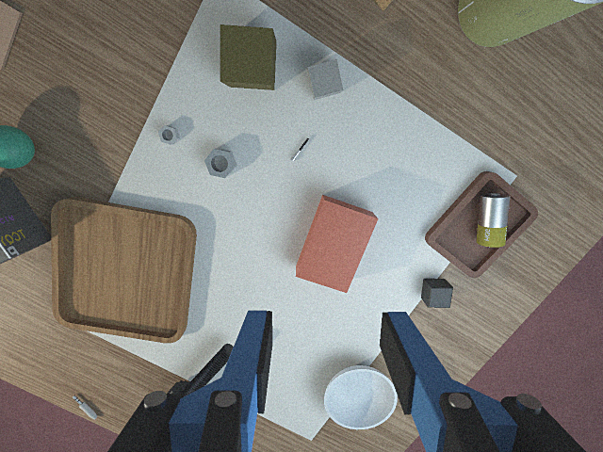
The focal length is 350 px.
Could you tell me how far to the left or right the nut at pixel (165, 138) is from the fingers? -> Left 14.0 cm.
I need the approach-axis distance from the fingertips to the battery. -> Roughly 21.7 cm.
Work out how far the gripper fingertips are from the block at pixel (335, 244). -> Roughly 22.2 cm.
how far do my fingers have to go to hit the nut at pixel (214, 169), each way -> Left 9.3 cm; up 2.6 cm; forward 23.6 cm.
